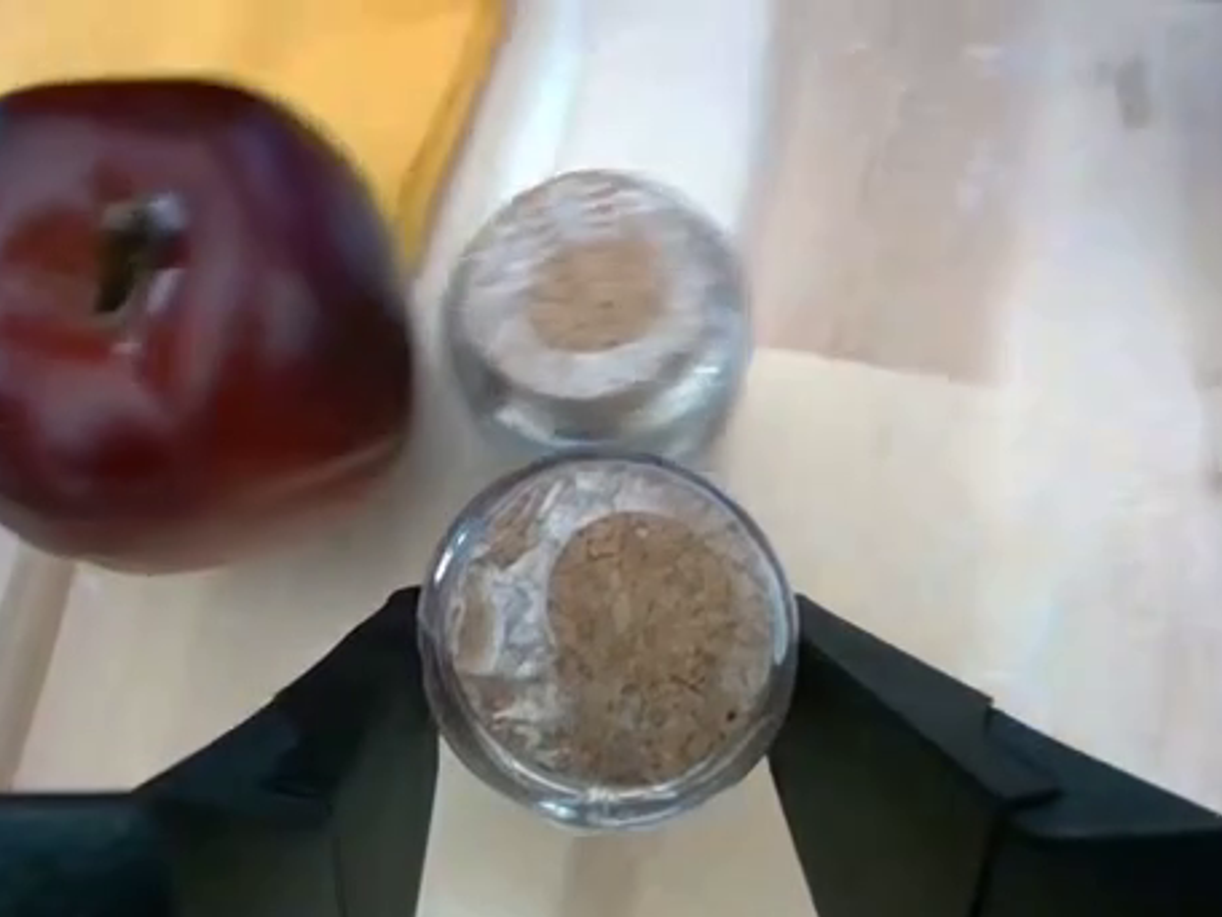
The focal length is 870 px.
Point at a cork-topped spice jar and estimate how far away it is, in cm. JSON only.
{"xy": [612, 636], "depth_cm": 7.9}
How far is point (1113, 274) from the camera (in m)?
0.154
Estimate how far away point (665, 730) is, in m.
0.076
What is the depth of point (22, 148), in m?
0.102
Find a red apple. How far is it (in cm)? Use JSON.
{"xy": [151, 317], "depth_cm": 9.7}
